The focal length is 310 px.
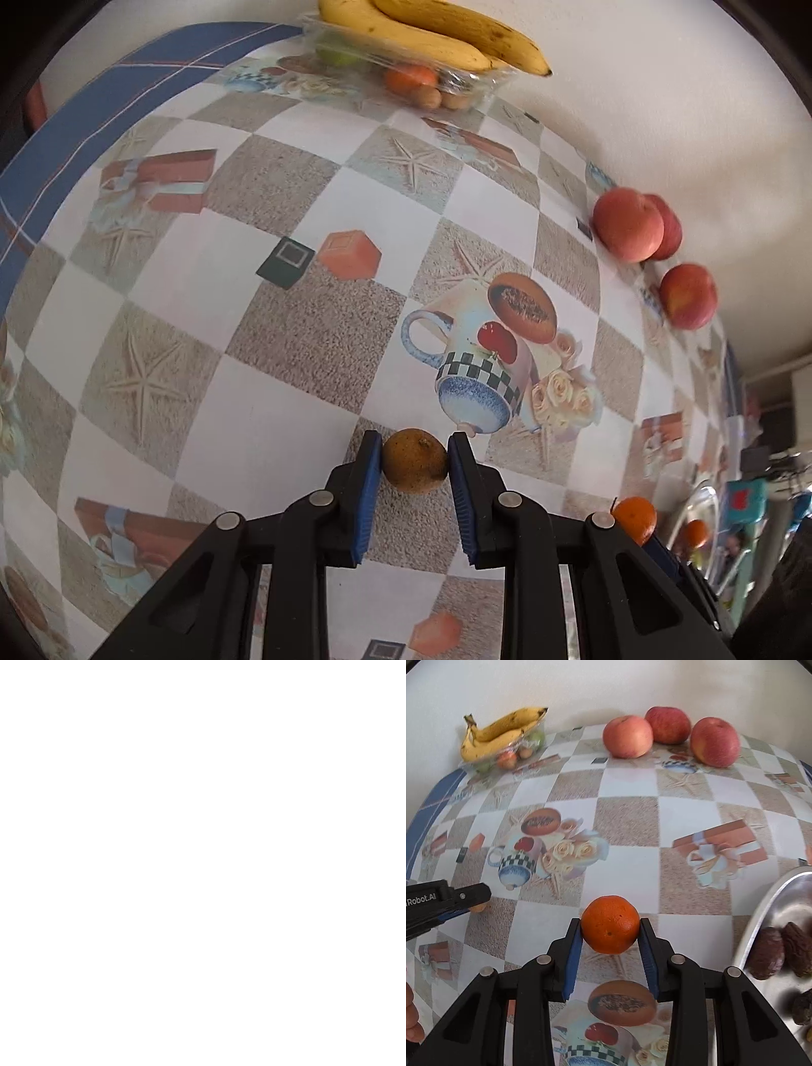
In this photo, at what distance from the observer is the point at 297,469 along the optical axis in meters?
0.119

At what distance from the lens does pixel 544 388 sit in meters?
0.171

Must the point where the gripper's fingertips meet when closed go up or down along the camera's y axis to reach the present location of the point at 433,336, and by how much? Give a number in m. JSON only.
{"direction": "up", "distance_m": 0.045}

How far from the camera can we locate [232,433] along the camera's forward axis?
0.370 feet

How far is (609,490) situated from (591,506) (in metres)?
0.023

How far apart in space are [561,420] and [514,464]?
0.044 m

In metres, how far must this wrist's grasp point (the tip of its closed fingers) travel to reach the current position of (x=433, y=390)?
0.028

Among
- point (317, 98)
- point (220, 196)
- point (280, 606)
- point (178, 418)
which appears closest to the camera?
point (280, 606)

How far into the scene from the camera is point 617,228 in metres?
0.213

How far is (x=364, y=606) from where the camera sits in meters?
0.110

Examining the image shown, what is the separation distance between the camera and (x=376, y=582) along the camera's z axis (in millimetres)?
116

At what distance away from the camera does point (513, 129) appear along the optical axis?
9.81 inches

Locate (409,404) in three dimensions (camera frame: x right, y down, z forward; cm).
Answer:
(0.0, 2.2, 14.3)

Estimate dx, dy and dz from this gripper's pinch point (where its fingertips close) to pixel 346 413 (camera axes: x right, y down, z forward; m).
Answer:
(-0.028, -0.011, 0.002)

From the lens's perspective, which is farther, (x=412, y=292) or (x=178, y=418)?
(x=412, y=292)

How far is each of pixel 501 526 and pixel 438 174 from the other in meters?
0.199

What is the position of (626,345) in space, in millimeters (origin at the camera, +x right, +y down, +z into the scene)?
(173, -9, 208)

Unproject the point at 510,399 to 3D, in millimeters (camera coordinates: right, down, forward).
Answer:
(54, 23, 162)

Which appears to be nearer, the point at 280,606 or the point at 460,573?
the point at 280,606

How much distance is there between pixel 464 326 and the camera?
6.33 inches

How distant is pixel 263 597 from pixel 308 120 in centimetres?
27.6

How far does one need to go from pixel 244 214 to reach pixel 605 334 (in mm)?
248

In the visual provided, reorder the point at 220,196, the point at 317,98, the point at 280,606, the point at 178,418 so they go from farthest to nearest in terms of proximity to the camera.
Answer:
the point at 317,98, the point at 220,196, the point at 178,418, the point at 280,606

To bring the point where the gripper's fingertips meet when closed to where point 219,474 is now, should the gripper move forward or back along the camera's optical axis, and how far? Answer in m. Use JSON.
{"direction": "back", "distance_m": 0.025}

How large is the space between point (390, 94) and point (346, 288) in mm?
203

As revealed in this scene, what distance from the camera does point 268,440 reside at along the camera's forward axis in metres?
0.118
